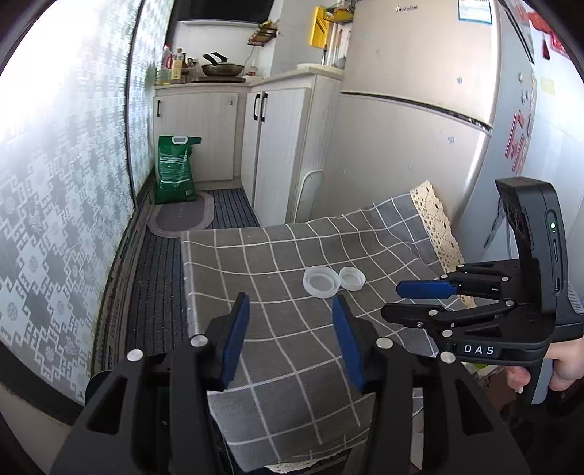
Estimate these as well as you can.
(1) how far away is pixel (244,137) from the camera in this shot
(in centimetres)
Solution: 125.8 cm
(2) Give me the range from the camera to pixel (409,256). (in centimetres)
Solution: 27.8 cm
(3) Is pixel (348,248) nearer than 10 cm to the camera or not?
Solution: no
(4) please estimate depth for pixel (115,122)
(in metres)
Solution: 0.541 m
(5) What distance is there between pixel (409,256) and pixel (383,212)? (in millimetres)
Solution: 92 mm
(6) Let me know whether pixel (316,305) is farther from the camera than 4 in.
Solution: yes
